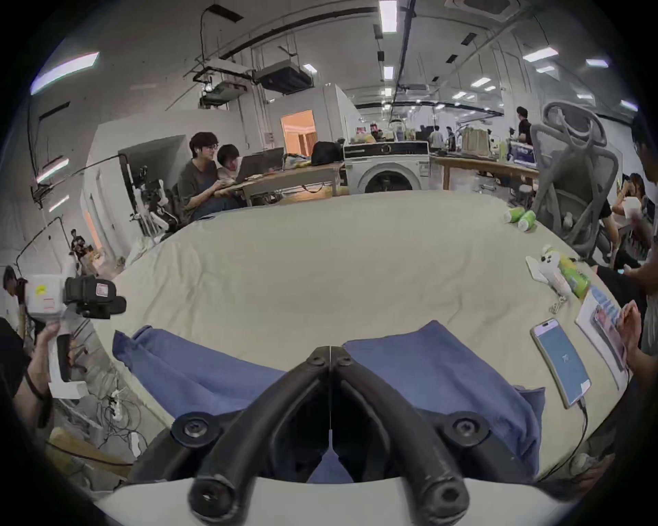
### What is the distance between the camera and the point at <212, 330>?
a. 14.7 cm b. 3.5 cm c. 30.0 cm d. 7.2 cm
c

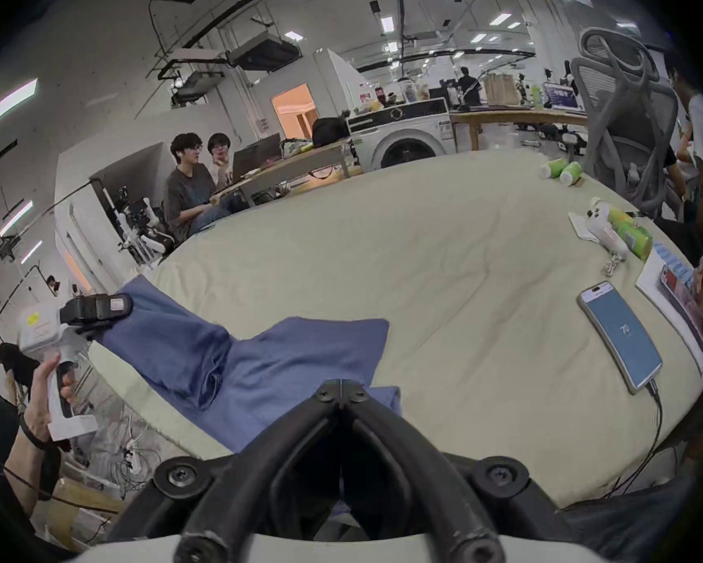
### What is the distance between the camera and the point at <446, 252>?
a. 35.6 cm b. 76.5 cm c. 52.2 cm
a

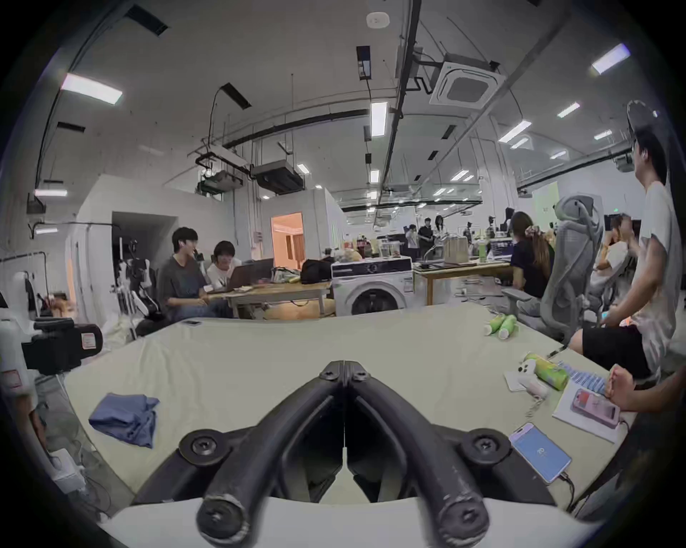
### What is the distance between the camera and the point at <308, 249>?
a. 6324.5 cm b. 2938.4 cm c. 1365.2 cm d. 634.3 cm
d

